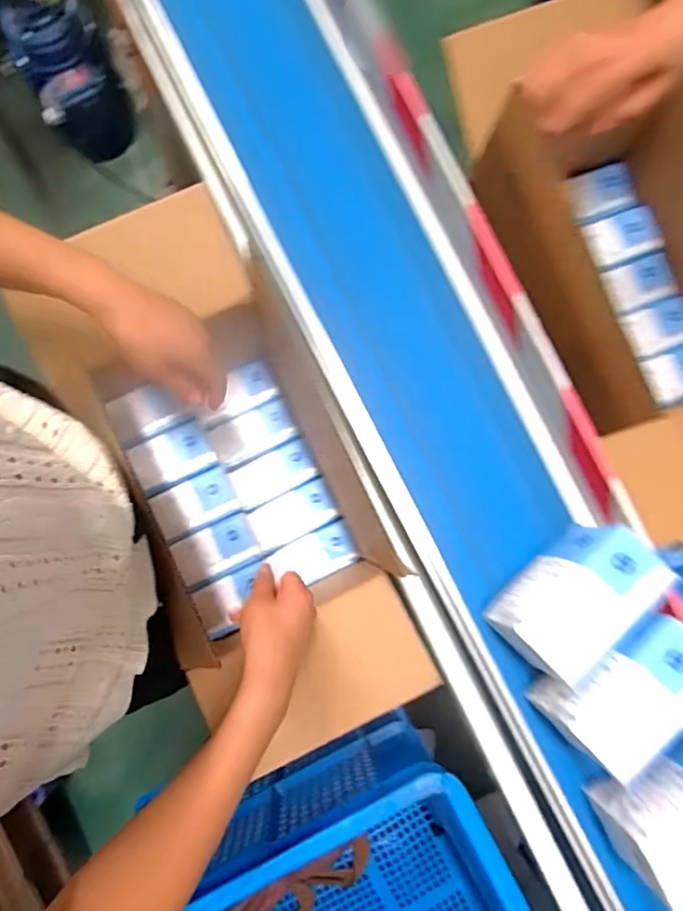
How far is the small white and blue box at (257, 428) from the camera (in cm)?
77.6
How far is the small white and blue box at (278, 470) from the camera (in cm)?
77.2
